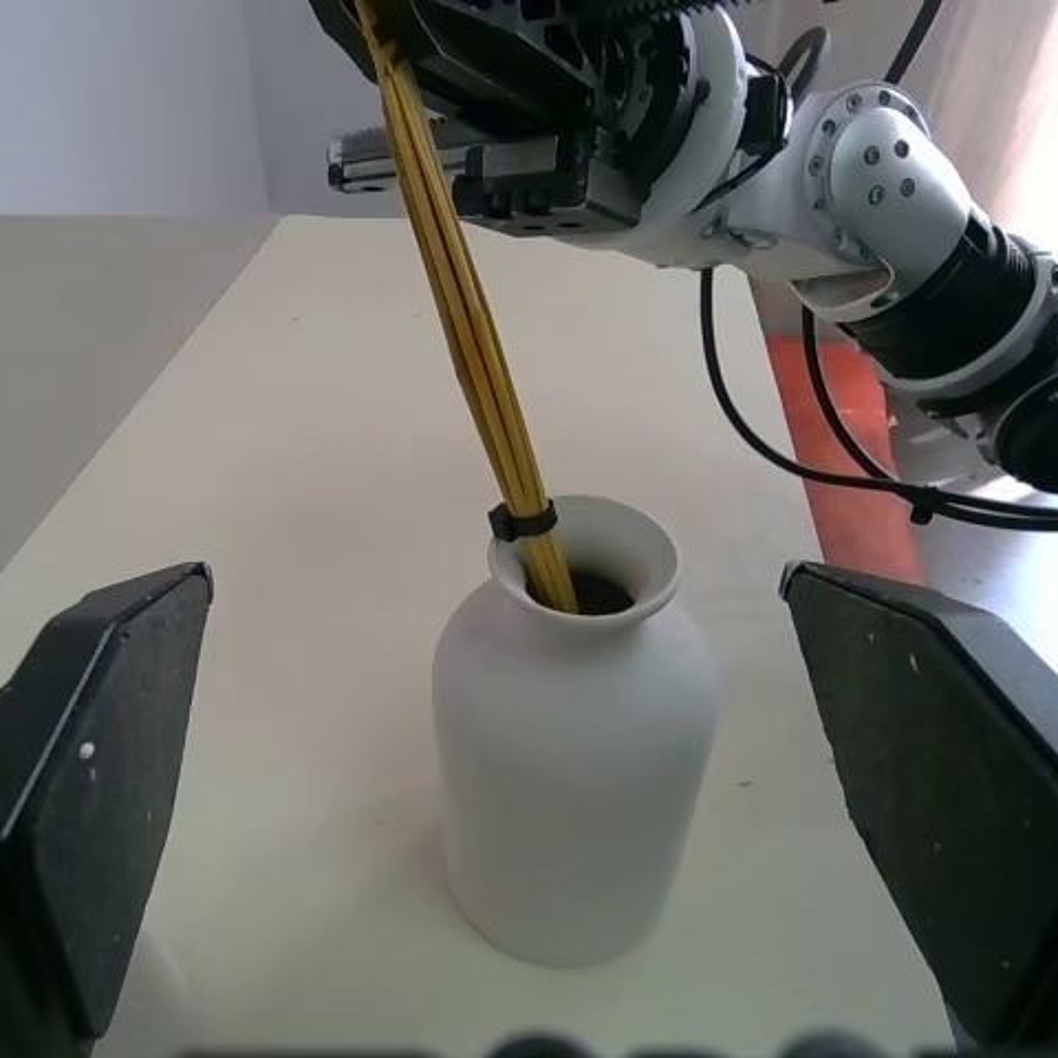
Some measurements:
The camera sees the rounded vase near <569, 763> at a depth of 21.1 centimeters.
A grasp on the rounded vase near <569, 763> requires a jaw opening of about 7.1 centimeters.
